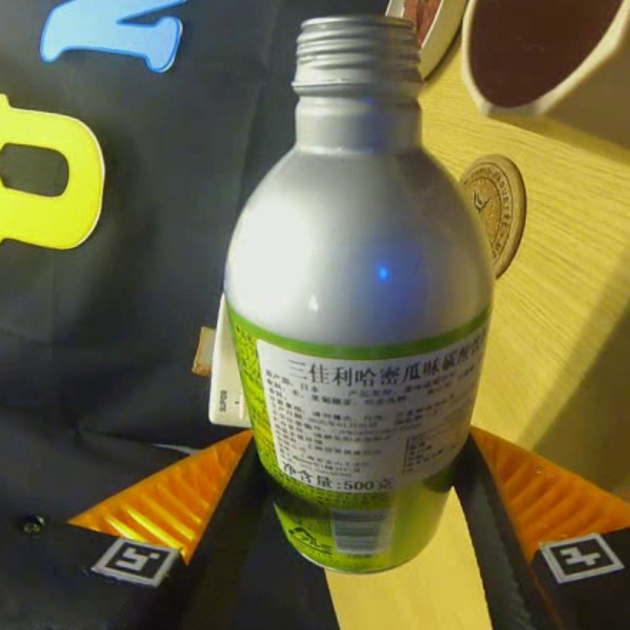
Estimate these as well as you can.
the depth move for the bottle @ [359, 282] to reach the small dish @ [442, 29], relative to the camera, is farther
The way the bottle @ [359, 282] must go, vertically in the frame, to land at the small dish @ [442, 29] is up.
